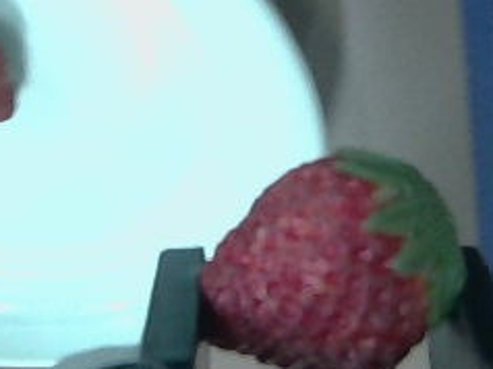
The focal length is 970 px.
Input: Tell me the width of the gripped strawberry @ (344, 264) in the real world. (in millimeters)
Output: About 34 millimetres.
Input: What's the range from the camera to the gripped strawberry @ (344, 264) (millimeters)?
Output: About 127 millimetres.
